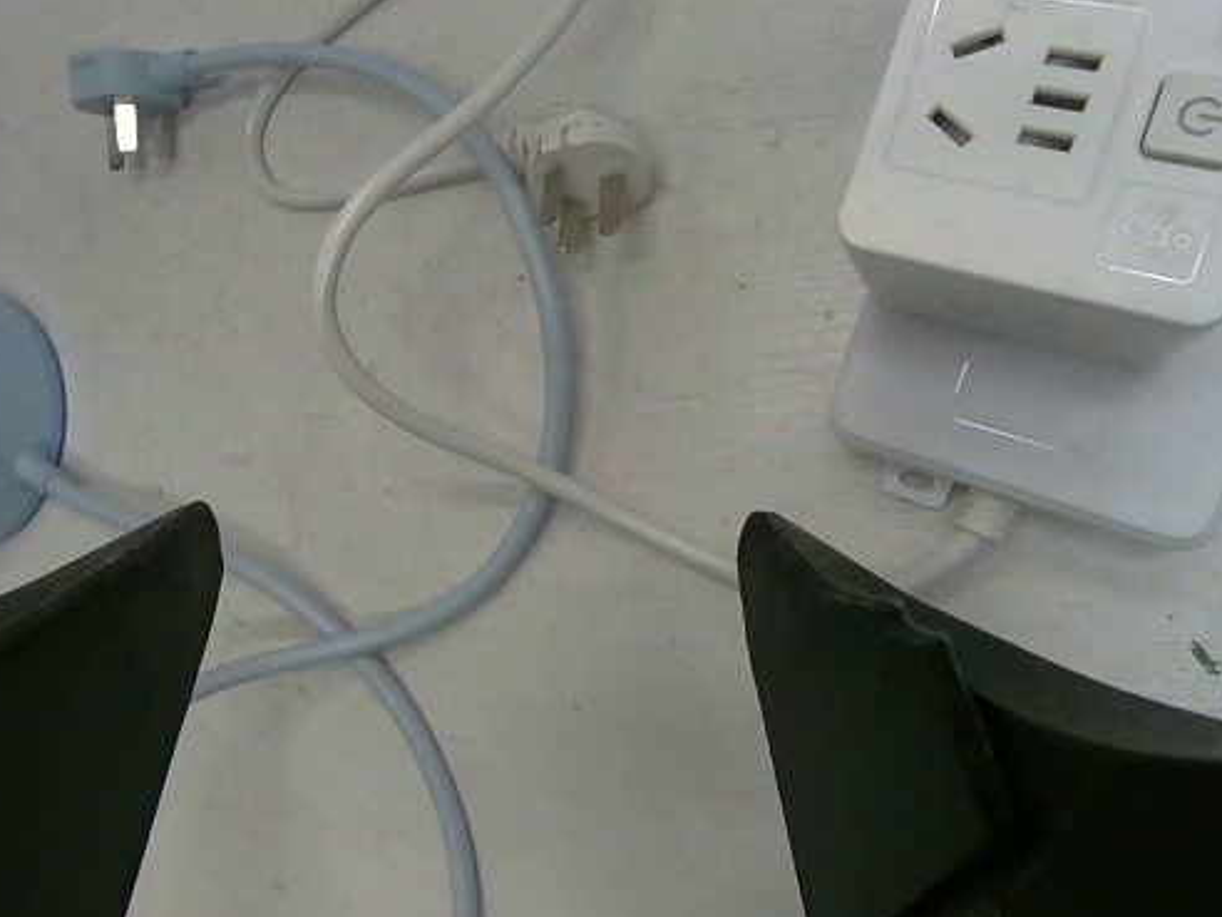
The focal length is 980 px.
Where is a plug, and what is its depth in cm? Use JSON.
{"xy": [584, 165], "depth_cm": 25.6}
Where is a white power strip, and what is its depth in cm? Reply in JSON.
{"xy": [1138, 451], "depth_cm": 19.1}
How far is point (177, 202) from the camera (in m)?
0.348
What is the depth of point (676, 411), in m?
0.265
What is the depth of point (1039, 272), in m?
0.149
